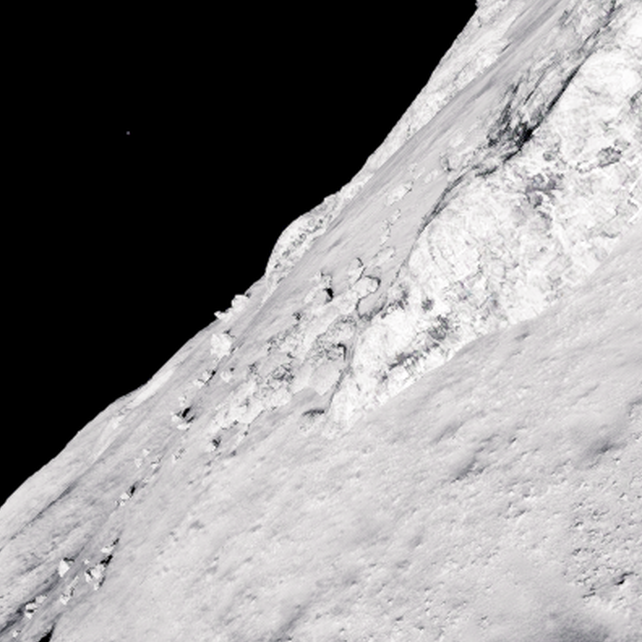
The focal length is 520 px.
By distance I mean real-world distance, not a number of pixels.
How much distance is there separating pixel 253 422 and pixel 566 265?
390 inches

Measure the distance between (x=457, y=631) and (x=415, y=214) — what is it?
41.6ft

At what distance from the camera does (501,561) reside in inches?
249

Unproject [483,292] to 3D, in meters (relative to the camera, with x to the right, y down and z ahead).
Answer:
(3.26, -0.55, 10.00)

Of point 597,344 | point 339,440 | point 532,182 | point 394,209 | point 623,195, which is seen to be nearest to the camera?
point 597,344

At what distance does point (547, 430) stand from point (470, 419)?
65.4 inches

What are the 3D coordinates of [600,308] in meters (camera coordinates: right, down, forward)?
(4.73, -0.20, 8.25)

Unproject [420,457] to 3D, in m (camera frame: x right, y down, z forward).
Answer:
(1.82, 2.47, 9.08)

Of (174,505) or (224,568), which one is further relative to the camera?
(174,505)

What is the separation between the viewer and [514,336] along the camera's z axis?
9404mm

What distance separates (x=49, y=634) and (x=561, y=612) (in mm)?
17919

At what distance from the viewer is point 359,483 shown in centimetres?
993

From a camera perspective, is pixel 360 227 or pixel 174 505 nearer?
pixel 174 505

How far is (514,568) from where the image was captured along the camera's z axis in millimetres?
6115

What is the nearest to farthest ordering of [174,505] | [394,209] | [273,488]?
[273,488], [174,505], [394,209]

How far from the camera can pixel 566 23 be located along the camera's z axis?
48.3ft

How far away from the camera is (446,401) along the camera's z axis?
9625mm

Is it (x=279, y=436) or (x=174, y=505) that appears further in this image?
(x=174, y=505)

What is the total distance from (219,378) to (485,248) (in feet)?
48.2

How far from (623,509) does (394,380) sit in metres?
5.79

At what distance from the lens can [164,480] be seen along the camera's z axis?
18.7 m

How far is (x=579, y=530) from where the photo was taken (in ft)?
19.1

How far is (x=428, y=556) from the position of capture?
7.30 metres
